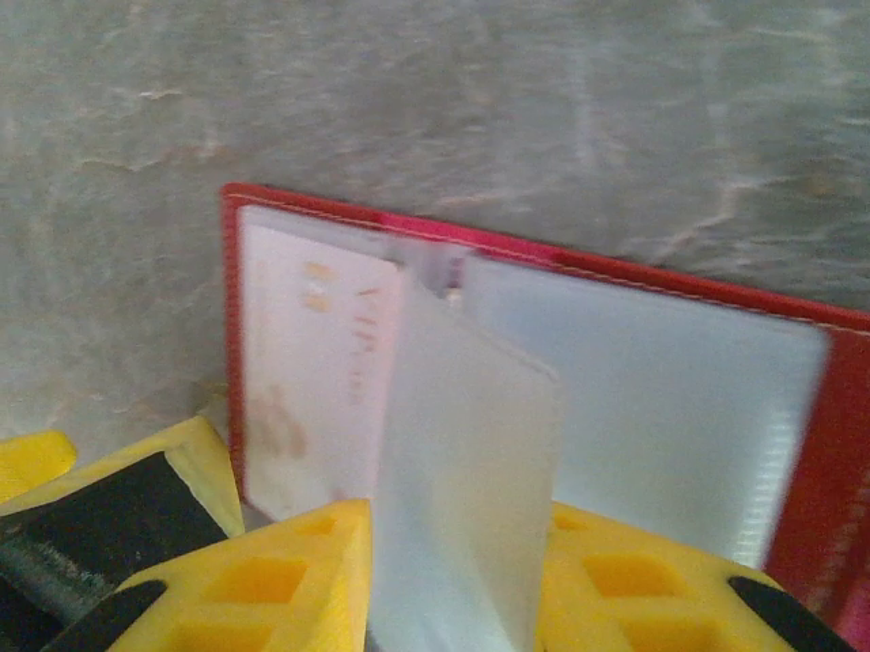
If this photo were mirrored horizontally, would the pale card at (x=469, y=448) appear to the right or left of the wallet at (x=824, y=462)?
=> right
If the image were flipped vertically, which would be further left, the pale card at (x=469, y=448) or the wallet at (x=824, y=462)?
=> the pale card
